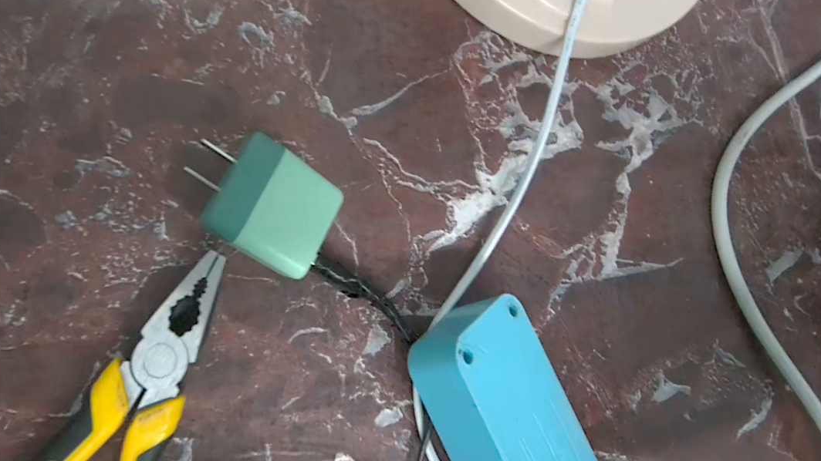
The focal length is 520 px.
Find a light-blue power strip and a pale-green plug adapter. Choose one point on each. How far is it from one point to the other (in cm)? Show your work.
Light-blue power strip: pixel (488, 383), depth ≈ 20.7 cm
Pale-green plug adapter: pixel (271, 210), depth ≈ 20.8 cm
Offset in the image plane ≈ 10.8 cm
Depth offset = 20.8 − 20.7 = 0.1 cm
Total distance = √(offset in the image plane² + depth offset²) = √(10.8² + 0.1²) = 10.8 cm
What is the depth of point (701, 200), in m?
0.30
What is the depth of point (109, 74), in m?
0.23
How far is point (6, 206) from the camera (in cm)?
20.7
